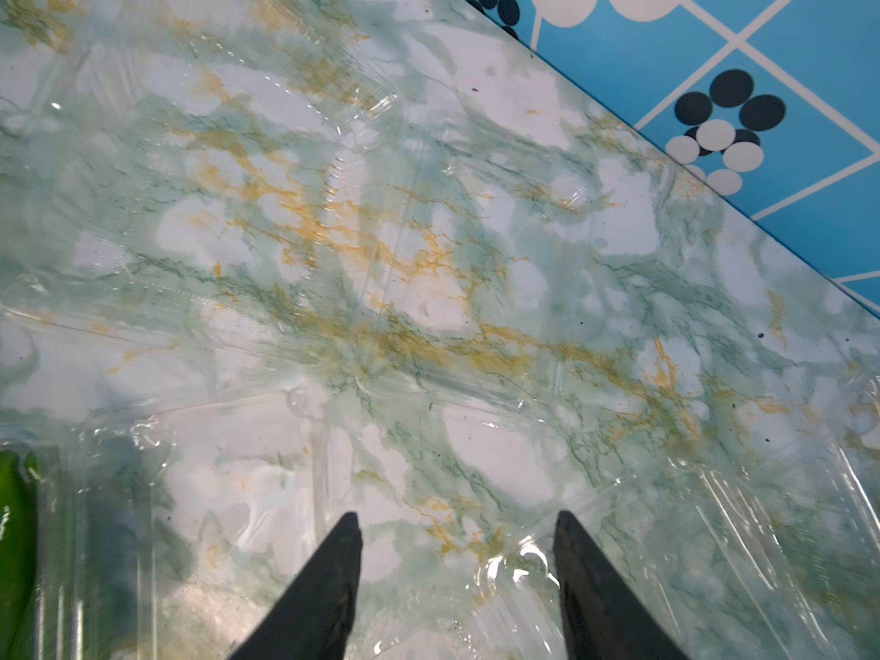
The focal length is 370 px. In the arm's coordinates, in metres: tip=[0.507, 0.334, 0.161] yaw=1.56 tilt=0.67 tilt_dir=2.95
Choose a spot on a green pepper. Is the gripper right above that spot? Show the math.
Green pepper: at (6, 583)
Spot straight below the gripper: (412, 457)
Error right in the image ≈ -0.199 m
Error up in the image ≈ -0.052 m
Image right, in the arm's axes = (cos(yaw), sin(yaw)) = (cos(1.56), sin(1.56)) = (0.011, 1.000)
Image up, in the arm's axes = (-sin(yaw), cos(yaw)) = (-1.000, 0.011)
Move = error right × image right + error up × image up = -0.199 × (0.011, 1.000) + (-0.052) × (-1.000, 0.011) = (0.050, -0.200) m
Target = tip + move = (0.507, 0.334) + (0.050, -0.200) = (0.557, 0.134) m
Length of the move = √(0.050² + (-0.200)²) = 0.206 m
Lined up (within 0.02 m)? 0.206 ≥ 0.02, so no
